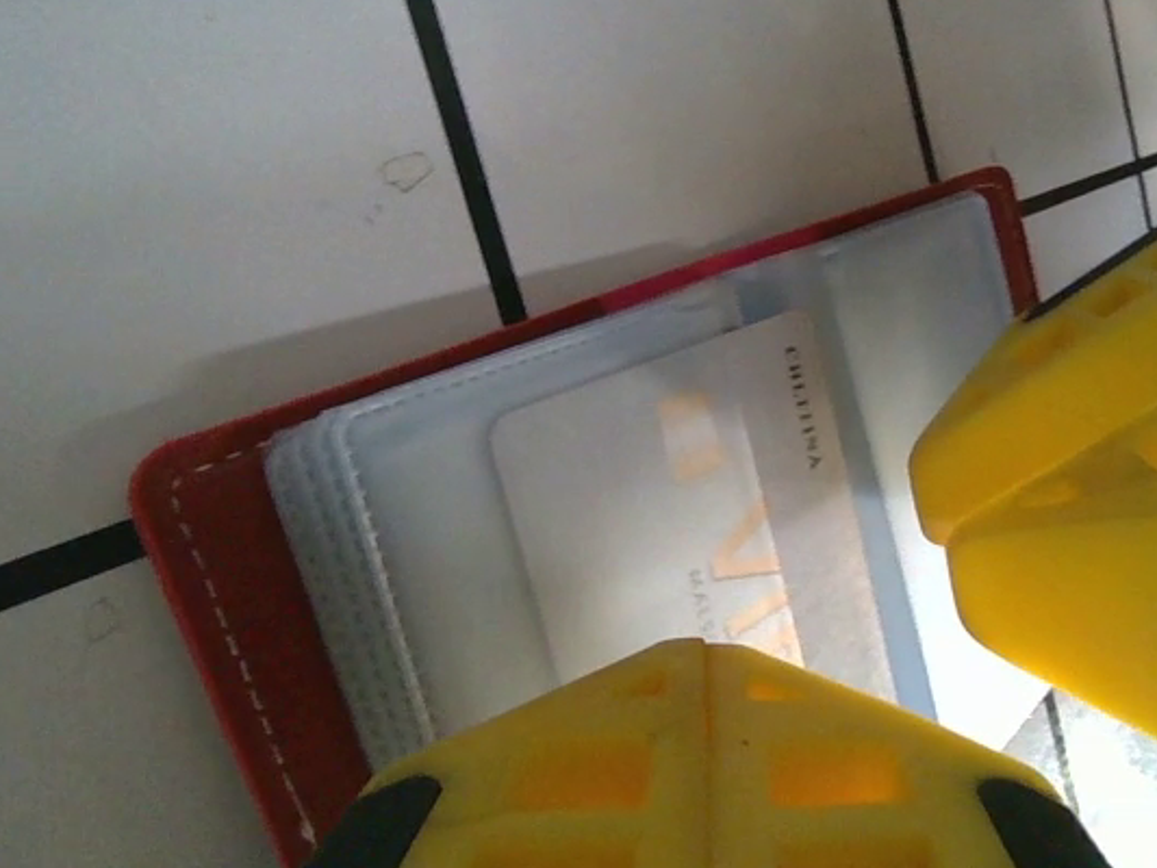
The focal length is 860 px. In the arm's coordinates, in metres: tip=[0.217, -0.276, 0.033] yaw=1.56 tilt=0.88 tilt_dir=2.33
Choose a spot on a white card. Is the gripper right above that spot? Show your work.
White card: at (708, 502)
Spot straight below the gripper: (571, 651)
Gap right in the image ~ 0.012 m
Gap up in the image ~ 0.020 m
Image right, in the arm's axes = (cos(yaw), sin(yaw)) = (cos(1.56), sin(1.56)) = (0.011, 1.000)
Image up, in the arm's axes = (-sin(yaw), cos(yaw)) = (-1.000, 0.011)
Move = gap right * image right + gap up * image up = 0.012 * (0.011, 1.000) + 0.020 * (-1.000, 0.011) = (-0.020, 0.012) m
New position = tip + move = (0.217, -0.276) + (-0.020, 0.012) = (0.197, -0.264) m
Length of the move = sqrt((-0.020)**2 + 0.012**2) = 0.023 m
Lined up (within 0.02 m)? 0.023 >= 0.02, so no
